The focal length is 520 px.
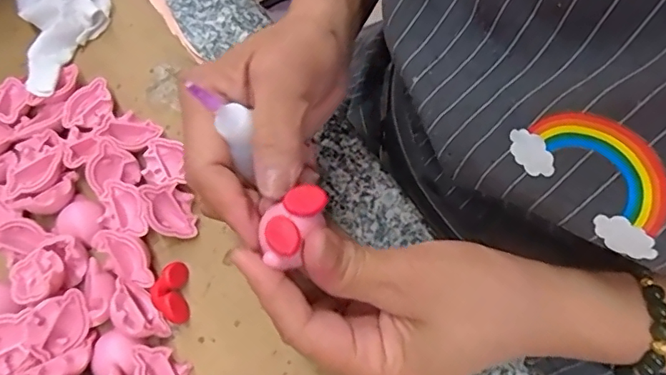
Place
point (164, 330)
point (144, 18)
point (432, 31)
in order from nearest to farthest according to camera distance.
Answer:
point (432, 31) → point (164, 330) → point (144, 18)

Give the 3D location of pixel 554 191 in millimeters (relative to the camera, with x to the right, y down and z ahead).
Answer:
(87, 1, 205)

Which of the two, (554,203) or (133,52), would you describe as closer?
(554,203)

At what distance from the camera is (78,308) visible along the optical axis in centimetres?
26.7

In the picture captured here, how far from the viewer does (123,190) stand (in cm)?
30.0

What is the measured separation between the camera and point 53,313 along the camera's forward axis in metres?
0.260

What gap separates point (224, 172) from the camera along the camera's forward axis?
226 mm

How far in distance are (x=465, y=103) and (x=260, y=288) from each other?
121mm

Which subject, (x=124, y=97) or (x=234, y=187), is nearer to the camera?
(x=234, y=187)

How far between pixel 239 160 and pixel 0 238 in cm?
15.4

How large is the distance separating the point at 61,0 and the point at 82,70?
51 millimetres

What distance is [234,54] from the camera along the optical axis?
240 mm

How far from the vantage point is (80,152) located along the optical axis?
317 millimetres

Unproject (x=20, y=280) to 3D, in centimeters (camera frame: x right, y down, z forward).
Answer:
(-16.4, 4.8, 27.9)

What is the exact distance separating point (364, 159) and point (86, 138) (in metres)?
0.169

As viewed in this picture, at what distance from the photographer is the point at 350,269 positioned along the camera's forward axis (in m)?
0.213

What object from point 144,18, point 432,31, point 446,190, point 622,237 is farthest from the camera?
point 144,18

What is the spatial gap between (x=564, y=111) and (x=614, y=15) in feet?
0.121

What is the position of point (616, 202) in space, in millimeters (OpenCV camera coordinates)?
(103, 5, 189)

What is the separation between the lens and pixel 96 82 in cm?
33.3

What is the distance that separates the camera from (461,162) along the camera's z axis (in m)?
0.238
